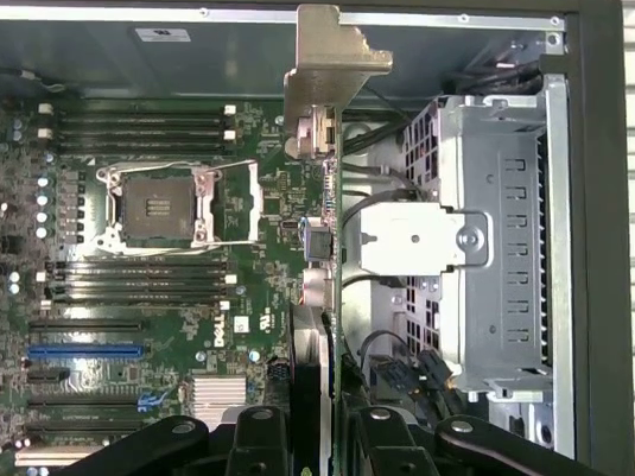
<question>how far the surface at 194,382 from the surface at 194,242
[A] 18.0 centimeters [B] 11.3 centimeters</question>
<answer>[B]</answer>
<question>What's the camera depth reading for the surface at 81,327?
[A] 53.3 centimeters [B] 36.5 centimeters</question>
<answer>[B]</answer>
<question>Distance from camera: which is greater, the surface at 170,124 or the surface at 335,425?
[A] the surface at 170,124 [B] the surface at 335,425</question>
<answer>[A]</answer>
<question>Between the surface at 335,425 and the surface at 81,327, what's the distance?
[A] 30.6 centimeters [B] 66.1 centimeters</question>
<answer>[A]</answer>
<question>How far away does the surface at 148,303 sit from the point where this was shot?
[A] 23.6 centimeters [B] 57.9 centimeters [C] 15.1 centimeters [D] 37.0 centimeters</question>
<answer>[D]</answer>
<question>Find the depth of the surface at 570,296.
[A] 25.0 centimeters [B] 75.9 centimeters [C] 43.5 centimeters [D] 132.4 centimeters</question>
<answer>[A]</answer>
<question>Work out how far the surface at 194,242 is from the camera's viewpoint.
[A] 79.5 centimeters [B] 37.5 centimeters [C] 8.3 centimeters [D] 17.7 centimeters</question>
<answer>[B]</answer>
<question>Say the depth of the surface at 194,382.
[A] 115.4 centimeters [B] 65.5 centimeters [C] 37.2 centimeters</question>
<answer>[C]</answer>
